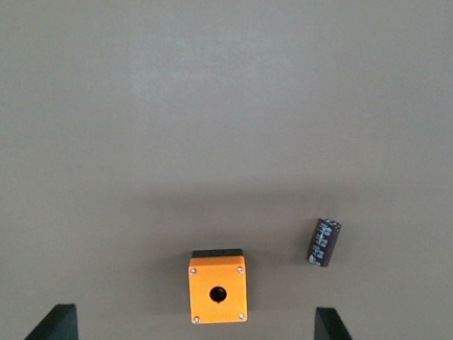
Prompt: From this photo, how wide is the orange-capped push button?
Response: 2.8 inches

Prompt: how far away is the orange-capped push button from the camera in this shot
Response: 20.1 inches

